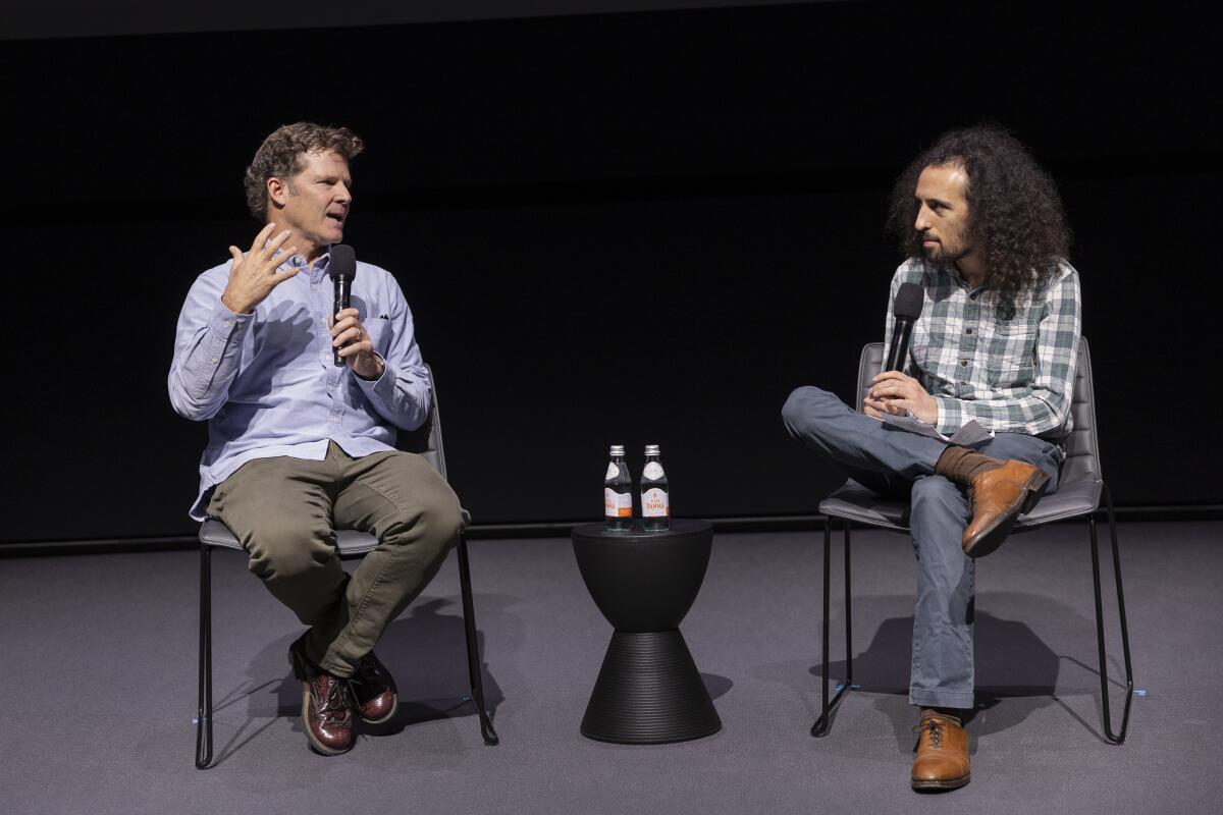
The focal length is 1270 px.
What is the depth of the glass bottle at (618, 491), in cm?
254.7
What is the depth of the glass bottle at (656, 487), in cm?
255.9
